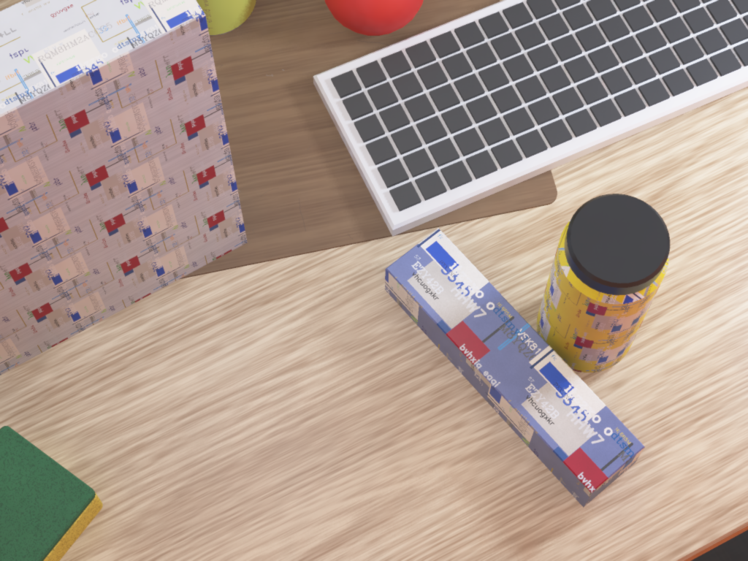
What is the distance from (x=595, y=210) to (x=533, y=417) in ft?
0.468

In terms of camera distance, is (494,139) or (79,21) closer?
(79,21)

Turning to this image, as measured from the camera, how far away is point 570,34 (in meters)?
1.026

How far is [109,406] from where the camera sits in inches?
36.94

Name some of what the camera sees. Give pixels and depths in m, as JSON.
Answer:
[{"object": "jar", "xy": [603, 280], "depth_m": 0.818}]

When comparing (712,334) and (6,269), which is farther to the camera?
(712,334)

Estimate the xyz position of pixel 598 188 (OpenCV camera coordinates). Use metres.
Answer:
(0.154, -0.063, 1.000)

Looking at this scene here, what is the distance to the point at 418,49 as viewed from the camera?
3.349 ft

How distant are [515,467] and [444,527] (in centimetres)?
5.9

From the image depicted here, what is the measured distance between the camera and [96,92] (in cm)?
73.2

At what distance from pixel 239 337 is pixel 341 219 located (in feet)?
0.350

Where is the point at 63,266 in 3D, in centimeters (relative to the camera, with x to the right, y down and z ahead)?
(-18.4, -0.8, 86.6)

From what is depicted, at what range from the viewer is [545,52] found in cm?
102.0

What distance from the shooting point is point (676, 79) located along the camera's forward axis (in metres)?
1.012

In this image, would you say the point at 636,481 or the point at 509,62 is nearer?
the point at 636,481

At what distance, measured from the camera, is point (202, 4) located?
100.2 cm

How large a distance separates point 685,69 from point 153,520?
0.474m

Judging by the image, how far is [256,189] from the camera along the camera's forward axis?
39.24 inches
